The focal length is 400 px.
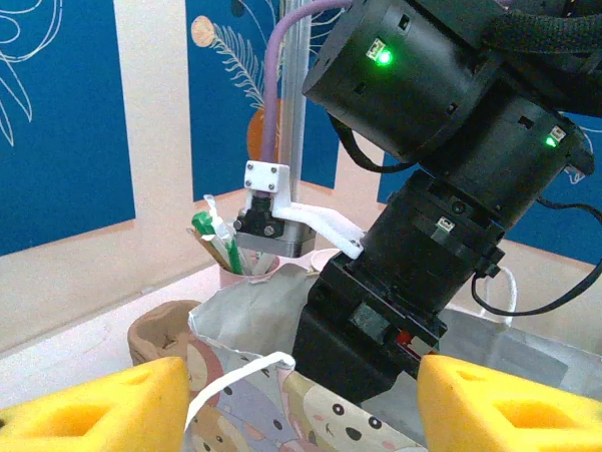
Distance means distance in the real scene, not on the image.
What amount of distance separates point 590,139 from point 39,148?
2.649 feet

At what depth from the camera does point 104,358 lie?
54.5cm

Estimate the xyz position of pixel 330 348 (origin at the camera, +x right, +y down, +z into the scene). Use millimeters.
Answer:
(15, 63, 204)

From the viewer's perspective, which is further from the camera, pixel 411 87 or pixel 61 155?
pixel 61 155

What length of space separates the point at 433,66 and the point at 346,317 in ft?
0.408

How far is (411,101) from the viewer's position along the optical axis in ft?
0.520

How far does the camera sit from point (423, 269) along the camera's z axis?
7.35 inches

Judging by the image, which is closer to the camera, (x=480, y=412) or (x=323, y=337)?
(x=480, y=412)

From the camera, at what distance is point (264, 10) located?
78.1 centimetres

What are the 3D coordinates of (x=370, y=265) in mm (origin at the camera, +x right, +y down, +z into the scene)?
(35, 20, 198)

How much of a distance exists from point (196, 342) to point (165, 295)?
20.73 inches

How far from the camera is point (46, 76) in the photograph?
1.701 feet

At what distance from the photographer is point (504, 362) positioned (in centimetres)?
24.5

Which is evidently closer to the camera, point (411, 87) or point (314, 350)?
point (411, 87)

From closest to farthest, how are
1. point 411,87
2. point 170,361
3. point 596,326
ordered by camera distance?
point 170,361, point 411,87, point 596,326

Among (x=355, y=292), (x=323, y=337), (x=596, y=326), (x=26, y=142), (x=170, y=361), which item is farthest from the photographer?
(x=596, y=326)

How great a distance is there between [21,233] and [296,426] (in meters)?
0.542

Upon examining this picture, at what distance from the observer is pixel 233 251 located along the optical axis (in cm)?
51.3

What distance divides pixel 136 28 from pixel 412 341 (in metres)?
0.623

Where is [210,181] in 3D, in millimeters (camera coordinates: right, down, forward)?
(-183, -89, 800)

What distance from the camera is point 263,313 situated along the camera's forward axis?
27.2 centimetres

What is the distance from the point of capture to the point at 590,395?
213mm
